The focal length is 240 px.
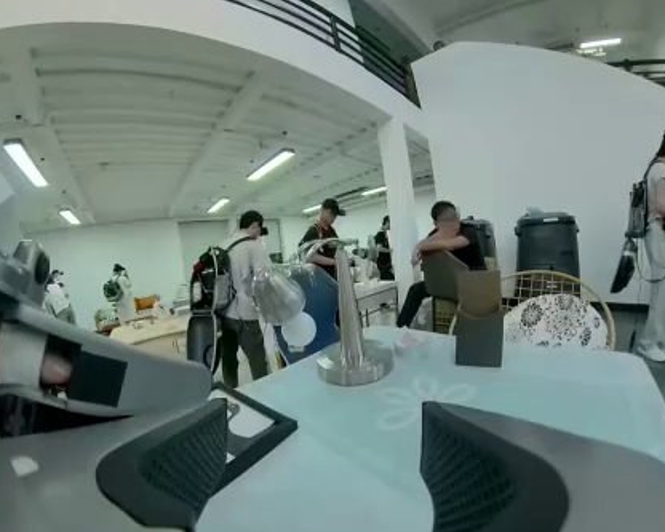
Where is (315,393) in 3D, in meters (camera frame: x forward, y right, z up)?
(0.367, -0.027, -0.212)

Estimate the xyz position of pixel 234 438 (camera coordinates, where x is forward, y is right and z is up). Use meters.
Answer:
(0.250, -0.125, -0.219)

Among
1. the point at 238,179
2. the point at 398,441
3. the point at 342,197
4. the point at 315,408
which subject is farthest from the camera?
the point at 342,197

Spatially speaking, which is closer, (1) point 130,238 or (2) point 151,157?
(2) point 151,157

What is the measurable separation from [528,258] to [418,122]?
2.193 m

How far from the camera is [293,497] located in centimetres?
17.4

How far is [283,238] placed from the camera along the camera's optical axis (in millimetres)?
5173

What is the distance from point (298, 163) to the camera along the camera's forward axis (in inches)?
163.20

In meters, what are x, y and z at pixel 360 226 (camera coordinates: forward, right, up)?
(5.393, 0.625, 0.898)

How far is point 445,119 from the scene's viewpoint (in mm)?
2767

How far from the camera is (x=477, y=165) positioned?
8.402 feet

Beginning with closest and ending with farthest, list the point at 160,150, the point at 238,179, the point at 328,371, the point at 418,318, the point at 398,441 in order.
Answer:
the point at 398,441, the point at 328,371, the point at 418,318, the point at 160,150, the point at 238,179

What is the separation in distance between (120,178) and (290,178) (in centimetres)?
293.4

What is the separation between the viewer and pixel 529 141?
6.873ft

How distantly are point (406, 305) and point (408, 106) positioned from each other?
254.1cm

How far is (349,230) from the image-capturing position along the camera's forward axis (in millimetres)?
5604

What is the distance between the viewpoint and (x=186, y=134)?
2.543 meters

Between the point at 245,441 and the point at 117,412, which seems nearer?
the point at 117,412

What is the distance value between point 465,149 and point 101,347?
11.198 ft

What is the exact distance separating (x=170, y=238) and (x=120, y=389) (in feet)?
19.810

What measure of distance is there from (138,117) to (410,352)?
3.134 metres

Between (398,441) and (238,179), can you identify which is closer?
(398,441)

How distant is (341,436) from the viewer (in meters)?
0.259
